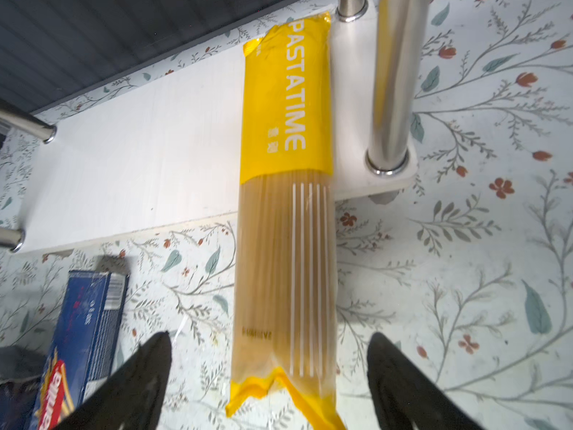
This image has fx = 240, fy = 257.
Are my finger tips less than 60 cm off from the narrow spaghetti box seen at (84, 340)?
(a) Yes (b) No
a

how far sideways is the yellow bag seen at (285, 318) from the tool tip
Right 1 cm

